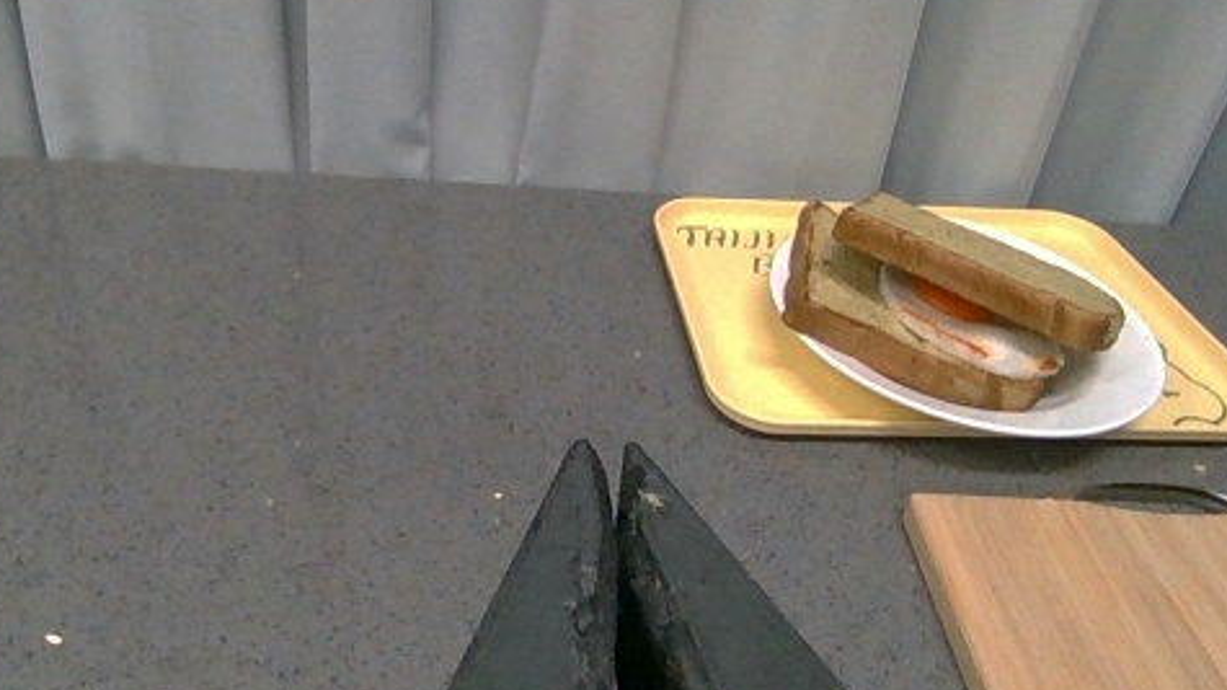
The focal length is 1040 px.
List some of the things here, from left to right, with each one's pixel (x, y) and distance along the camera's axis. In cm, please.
1. sandwich: [931, 303]; 53.9 cm
2. white plate: [1096, 394]; 51.9 cm

